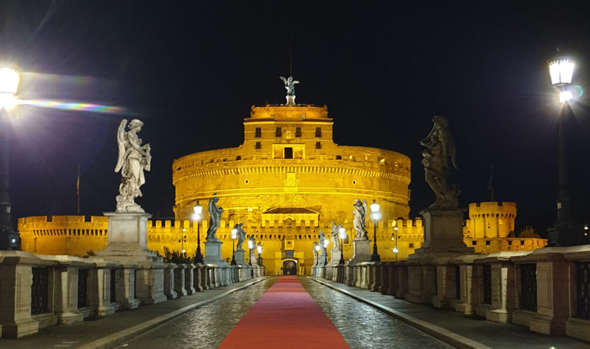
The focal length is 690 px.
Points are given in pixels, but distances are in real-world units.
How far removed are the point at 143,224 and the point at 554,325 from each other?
10.1 metres

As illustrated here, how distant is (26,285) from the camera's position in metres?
8.99

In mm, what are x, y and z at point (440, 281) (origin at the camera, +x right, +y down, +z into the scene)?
(2892, 2124, 13867)

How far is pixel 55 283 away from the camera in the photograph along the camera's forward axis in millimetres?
10267

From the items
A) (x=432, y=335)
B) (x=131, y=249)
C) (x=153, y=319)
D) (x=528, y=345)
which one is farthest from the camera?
(x=131, y=249)

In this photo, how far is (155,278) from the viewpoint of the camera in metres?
15.7

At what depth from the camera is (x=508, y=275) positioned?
401 inches

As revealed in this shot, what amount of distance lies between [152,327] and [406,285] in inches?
334

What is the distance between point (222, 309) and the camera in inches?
596

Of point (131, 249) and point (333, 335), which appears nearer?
point (333, 335)

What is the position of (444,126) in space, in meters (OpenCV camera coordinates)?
(3.44, -1.10, 16.01)

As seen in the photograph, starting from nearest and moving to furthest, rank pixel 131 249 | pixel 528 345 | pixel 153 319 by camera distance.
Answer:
pixel 528 345
pixel 153 319
pixel 131 249

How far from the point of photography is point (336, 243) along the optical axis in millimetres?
46166

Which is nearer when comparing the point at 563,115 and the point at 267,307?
the point at 563,115

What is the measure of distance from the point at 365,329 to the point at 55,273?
15.6 feet

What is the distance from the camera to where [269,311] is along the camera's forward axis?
14.7 m

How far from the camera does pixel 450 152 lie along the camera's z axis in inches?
633

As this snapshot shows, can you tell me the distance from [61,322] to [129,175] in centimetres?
634

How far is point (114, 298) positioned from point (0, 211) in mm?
4436

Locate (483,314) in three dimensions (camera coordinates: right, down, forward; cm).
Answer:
(305, 225, 1126)

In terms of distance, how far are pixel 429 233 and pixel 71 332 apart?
8549mm

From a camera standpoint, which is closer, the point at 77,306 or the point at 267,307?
the point at 77,306

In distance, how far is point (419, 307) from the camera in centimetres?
1412
